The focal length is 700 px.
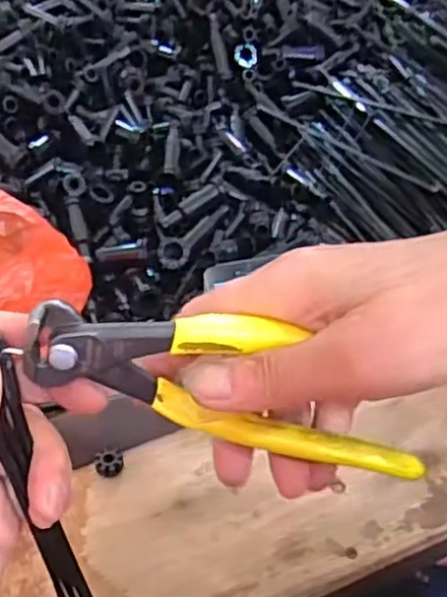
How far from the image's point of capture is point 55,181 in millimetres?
611

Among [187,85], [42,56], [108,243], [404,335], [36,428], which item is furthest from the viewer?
[187,85]

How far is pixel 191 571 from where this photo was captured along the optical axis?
0.404 meters

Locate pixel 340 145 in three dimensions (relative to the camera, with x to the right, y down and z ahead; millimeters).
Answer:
(116, -149, 746)

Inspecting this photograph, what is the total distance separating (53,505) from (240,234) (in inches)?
16.04

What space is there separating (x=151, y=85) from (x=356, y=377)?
23.10 inches

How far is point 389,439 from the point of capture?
1.647 ft

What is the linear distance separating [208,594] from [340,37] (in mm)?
644

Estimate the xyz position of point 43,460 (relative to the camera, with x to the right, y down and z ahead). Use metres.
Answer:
(-0.067, 0.060, 0.249)

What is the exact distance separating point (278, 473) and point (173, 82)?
547 mm

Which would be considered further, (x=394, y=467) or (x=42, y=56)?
(x=42, y=56)

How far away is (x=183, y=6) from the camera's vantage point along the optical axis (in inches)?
32.53

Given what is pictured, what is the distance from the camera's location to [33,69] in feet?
2.172

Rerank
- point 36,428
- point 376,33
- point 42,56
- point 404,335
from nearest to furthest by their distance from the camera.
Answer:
point 404,335 < point 36,428 < point 42,56 < point 376,33

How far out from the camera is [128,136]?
2.163 ft

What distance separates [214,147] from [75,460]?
0.353m

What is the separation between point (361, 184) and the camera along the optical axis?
708 mm

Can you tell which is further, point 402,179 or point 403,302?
point 402,179

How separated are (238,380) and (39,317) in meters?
0.071

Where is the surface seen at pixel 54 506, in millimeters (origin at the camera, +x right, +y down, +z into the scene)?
(-61, 75, 242)

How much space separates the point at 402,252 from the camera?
0.227 m

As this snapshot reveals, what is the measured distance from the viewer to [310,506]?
1.464 ft

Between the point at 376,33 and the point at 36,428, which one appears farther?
the point at 376,33
